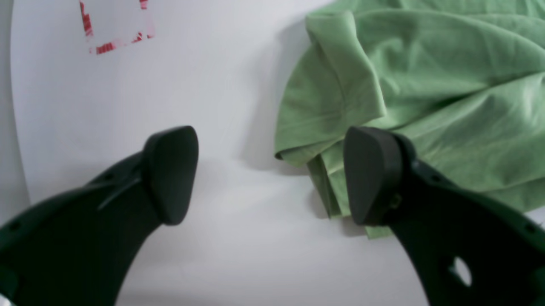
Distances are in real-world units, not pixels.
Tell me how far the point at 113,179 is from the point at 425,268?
0.097 meters

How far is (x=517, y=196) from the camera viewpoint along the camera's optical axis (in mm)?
177

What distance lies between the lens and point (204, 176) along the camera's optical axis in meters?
0.236

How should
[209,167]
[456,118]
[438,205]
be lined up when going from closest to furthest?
[438,205] → [456,118] → [209,167]

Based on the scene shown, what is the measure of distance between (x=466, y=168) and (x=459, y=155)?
0.46 inches

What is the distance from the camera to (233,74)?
222 millimetres

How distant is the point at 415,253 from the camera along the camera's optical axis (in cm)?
7.3

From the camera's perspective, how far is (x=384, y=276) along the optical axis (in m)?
0.201

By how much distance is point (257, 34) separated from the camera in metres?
0.214

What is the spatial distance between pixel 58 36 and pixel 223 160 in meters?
0.260

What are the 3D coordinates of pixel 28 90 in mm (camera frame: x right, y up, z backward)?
(-315, 83, -287)

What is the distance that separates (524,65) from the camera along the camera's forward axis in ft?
0.545

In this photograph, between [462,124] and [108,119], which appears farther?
[108,119]

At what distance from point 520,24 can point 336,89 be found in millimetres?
150

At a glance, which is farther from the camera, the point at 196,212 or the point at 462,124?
the point at 196,212

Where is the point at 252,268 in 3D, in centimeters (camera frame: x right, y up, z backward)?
(-2.4, -11.2, -22.9)

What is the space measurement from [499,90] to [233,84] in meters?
0.213

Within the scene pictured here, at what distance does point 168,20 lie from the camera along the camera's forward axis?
0.236 meters

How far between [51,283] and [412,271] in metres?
0.232

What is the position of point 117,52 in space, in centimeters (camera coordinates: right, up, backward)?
(-17.6, 11.4, -25.2)

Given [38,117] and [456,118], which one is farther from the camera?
[38,117]

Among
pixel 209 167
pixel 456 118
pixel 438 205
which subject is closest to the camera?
pixel 438 205

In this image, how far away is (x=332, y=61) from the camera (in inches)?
6.80
